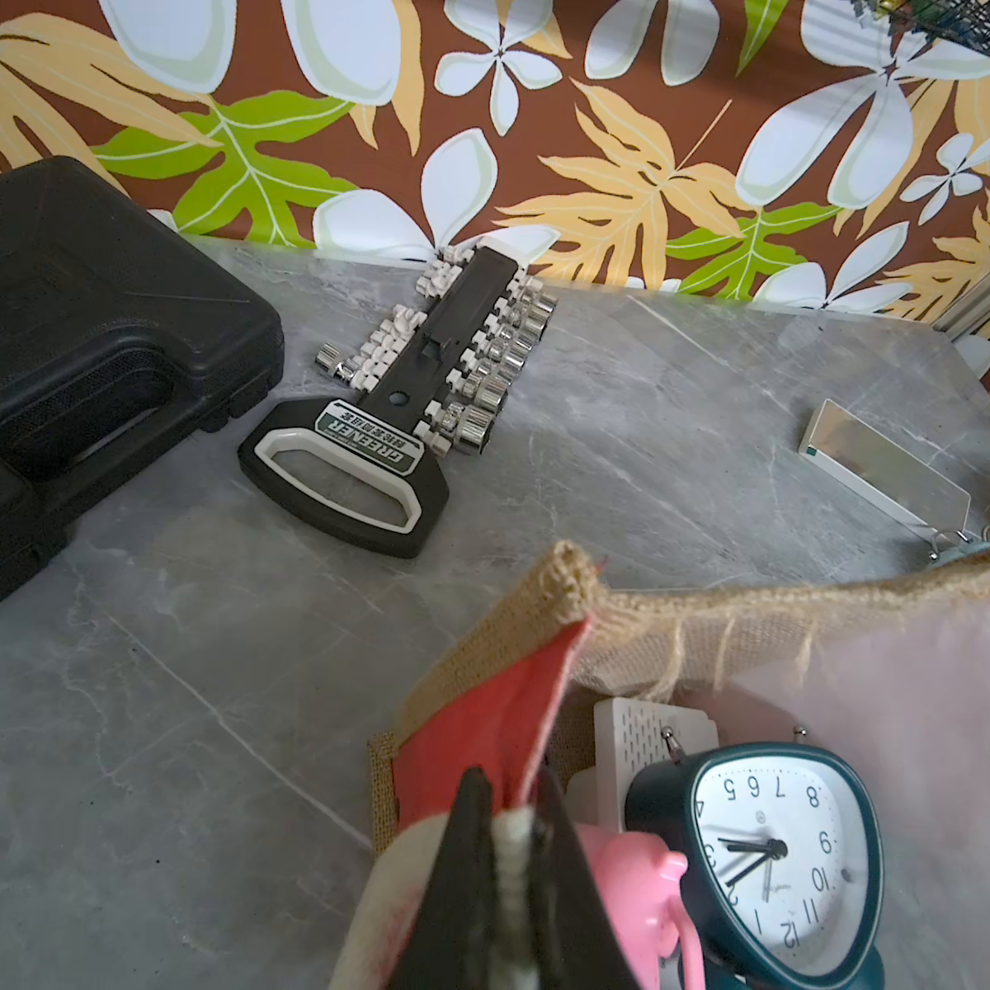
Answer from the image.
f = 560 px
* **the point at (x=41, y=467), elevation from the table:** 3cm
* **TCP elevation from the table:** 23cm
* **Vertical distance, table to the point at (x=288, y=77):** 11cm
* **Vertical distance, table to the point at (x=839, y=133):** 16cm
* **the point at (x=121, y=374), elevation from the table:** 5cm
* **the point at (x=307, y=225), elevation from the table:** 0cm
